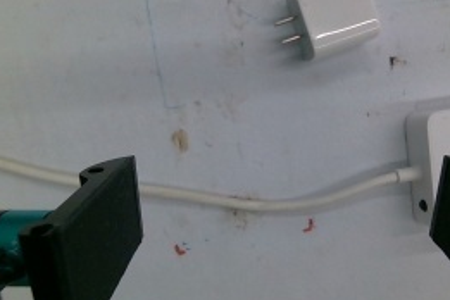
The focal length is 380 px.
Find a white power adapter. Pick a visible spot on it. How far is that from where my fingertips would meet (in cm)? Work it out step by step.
Where the fingertips would meet: pixel (285, 197), depth ≈ 11.4 cm
White power adapter: pixel (333, 18), depth ≈ 23.9 cm
Forward = object depth - fingertip depth = 23.9 - 11.4 = 12.5 cm
Right of the fingertips ≈ 4.1 cm
Down from the fingertips ≈ -10.6 cm
Total distance = √(forward² + right² + down²) = √(12.5² + 4.1² + (-10.6)²) = 16.9 cm
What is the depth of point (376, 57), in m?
0.272
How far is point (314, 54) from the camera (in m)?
0.242
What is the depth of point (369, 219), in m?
0.284
